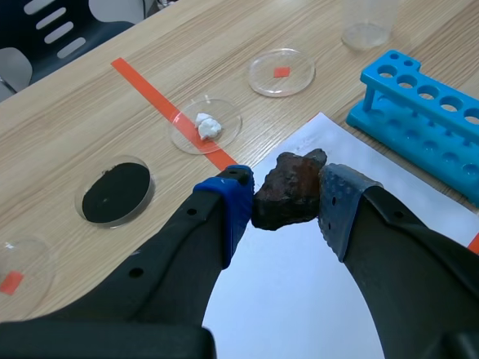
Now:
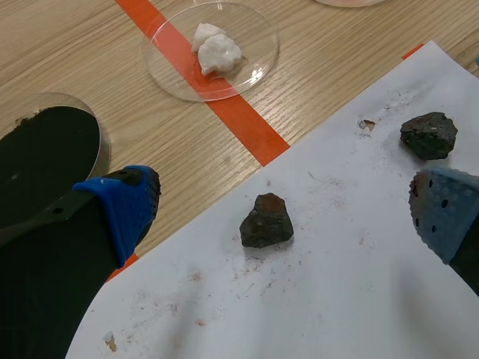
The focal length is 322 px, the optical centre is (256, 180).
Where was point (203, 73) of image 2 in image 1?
[201, 139]
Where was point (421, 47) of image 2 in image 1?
[316, 116]
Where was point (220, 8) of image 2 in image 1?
[209, 102]
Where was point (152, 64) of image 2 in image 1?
[173, 136]
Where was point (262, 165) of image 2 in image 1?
hidden
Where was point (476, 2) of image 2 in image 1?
[347, 89]
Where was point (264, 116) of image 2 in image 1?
[234, 158]
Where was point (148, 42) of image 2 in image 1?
[170, 124]
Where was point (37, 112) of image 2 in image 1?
[113, 166]
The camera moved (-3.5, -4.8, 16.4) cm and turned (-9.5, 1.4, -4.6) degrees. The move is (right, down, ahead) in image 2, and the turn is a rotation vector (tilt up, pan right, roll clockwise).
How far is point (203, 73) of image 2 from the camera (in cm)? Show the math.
Match in image 1: (201, 139)
Lens distortion: small
With the camera's turn undone = (201, 139) rotated by (9.5, -1.4, 4.6) degrees = (196, 78)
Shift in x = 196 − 203 = -7 px, too small to triangulate
Depth ≈ 20.1 cm
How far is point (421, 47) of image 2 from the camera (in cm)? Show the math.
Match in image 1: (316, 116)
Lens distortion: small
With the camera's turn undone = (316, 116) rotated by (9.5, -1.4, 4.6) degrees = (318, 64)
Shift in x = 318 − 421 = -103 px
Pixels from centre = 318 − 256 = 62 px
Depth = (focal length × move right − pixels from centre × move ahead) ÷ shift = (322 × (-3.5) − 62 × 16.4) ÷ (-103) = (-1127 − 1016.8) ÷ (-103) = -2143.8 ÷ (-103) = 20.8 cm
